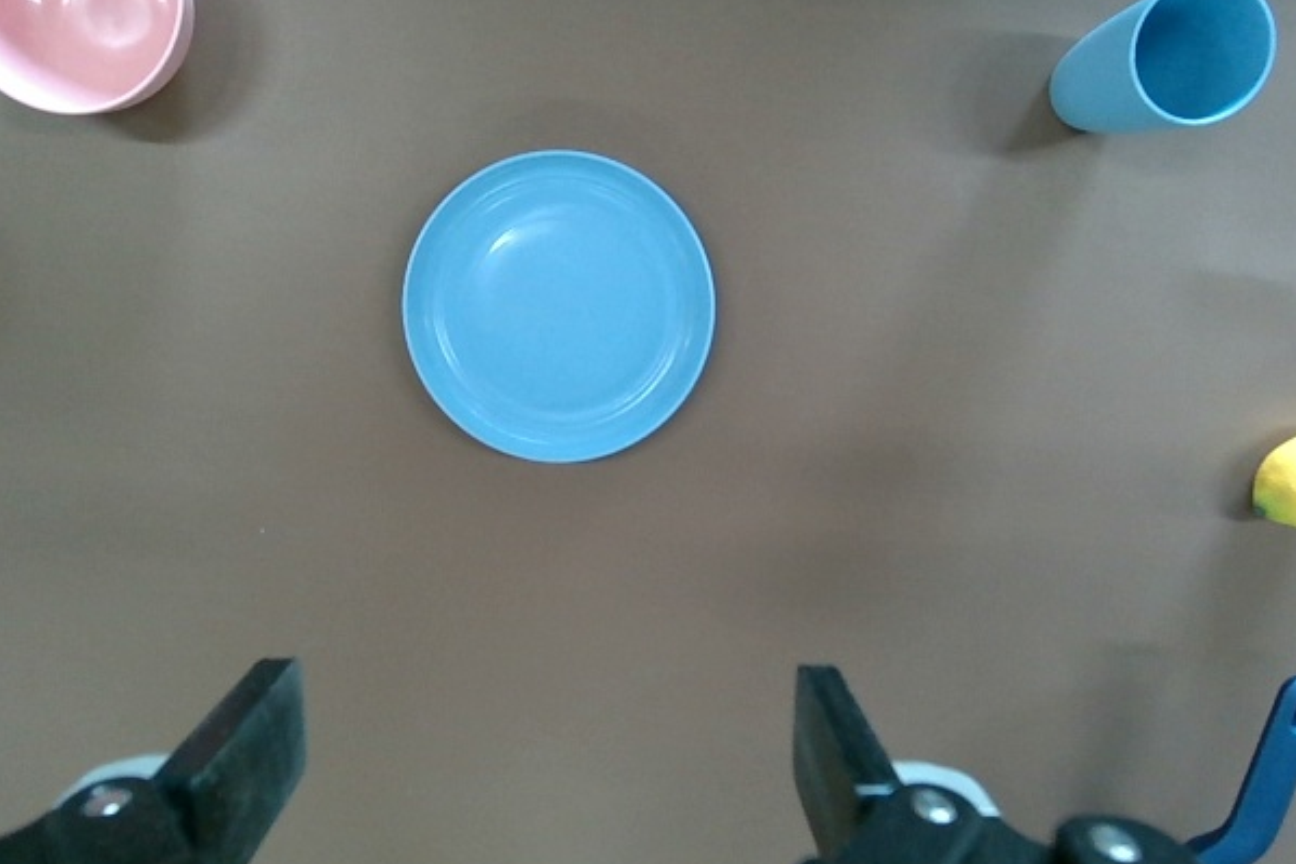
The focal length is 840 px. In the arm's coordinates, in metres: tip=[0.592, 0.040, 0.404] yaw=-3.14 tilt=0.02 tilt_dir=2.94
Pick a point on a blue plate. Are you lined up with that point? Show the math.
Blue plate: pixel (560, 310)
Where the gripper would land: (580, 399)
Gap right in the image ≈ -0.013 m
Gap up in the image ≈ 0.058 m
Image right, in the arm's axes = (cos(yaw), sin(yaw)) = (cos(-3.14), sin(-3.14)) = (-1.000, -0.002)
Image up, in the arm's axes = (-sin(yaw), cos(yaw)) = (0.002, -1.000)
Move = gap right × image right + gap up × image up = -0.013 × (-1.000, -0.002) + 0.058 × (0.002, -1.000) = (0.013, -0.058) m
Goal = tip + move = (0.592, 0.040) + (0.013, -0.058) = (0.605, -0.018) m
Length of the move = √(0.013² + (-0.058)²) = 0.059 m
Lined up (within 0.02 m)? 0.059 ≥ 0.02, so no
